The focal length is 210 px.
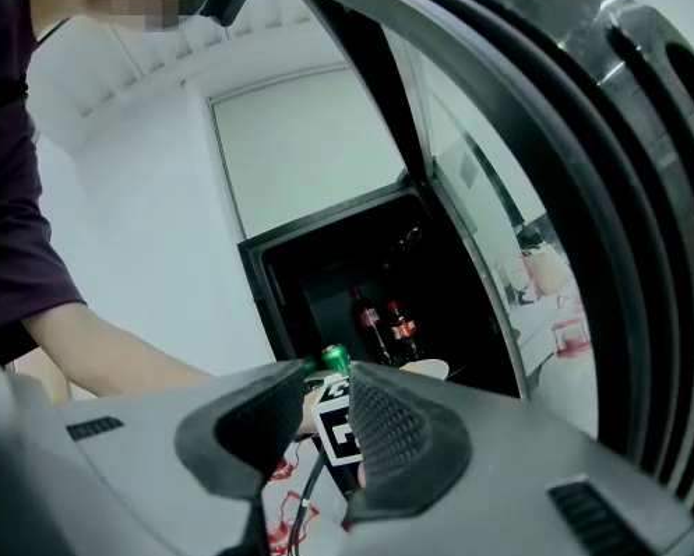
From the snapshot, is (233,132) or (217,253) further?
(233,132)

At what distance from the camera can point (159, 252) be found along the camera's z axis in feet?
2.482

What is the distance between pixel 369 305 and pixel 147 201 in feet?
3.987

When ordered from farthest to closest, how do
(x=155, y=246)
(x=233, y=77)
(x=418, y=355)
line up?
(x=233, y=77), (x=155, y=246), (x=418, y=355)

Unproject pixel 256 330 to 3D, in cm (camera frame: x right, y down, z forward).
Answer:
(-34.2, 20.6, 75.6)

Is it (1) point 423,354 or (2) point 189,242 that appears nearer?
(1) point 423,354

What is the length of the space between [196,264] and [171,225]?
26.7 cm

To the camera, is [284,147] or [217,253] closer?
[217,253]

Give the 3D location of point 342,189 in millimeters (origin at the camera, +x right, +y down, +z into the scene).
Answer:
(-17, -501, 1130)

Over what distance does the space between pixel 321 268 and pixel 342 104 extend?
1365 millimetres

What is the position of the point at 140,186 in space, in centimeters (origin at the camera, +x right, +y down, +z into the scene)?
(-114.8, -49.1, 78.6)

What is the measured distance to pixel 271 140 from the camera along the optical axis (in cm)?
112.5

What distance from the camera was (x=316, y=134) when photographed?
117.1 centimetres

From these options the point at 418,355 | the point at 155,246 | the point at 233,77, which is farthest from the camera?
the point at 233,77

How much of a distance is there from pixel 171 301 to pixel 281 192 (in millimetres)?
790

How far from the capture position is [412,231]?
16.65 inches

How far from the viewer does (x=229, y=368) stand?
2.380 feet

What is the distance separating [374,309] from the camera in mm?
654

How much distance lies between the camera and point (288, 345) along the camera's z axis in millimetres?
350

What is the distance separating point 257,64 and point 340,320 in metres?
1.914

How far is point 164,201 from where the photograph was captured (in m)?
0.795

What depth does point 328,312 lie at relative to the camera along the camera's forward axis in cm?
65.4

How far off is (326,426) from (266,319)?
0.709 ft
